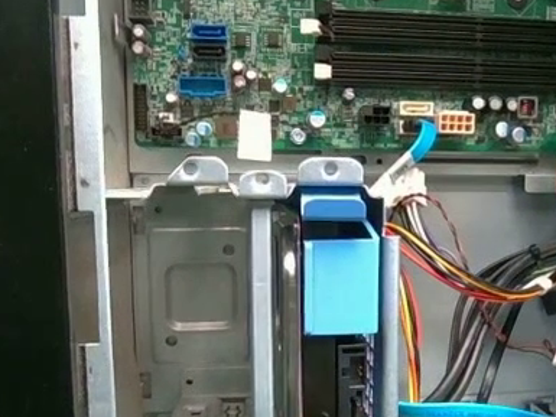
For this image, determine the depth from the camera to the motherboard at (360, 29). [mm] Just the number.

288

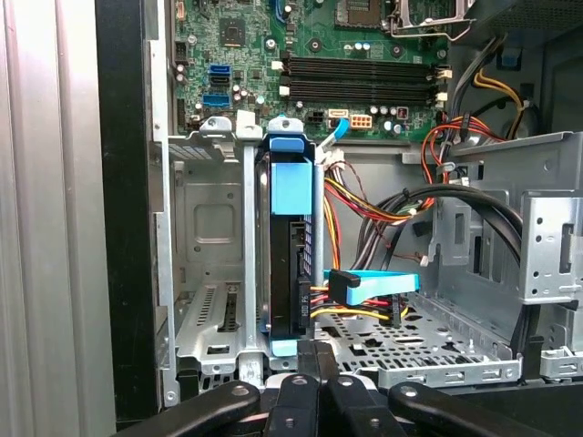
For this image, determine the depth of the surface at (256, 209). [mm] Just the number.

193

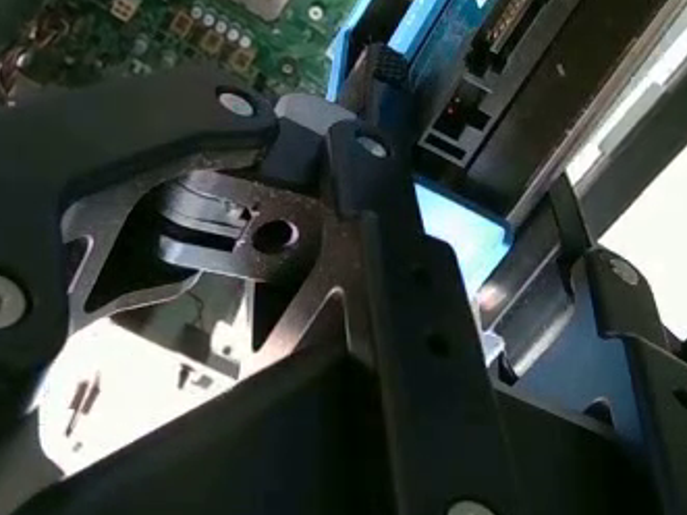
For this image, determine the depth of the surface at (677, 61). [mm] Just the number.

270

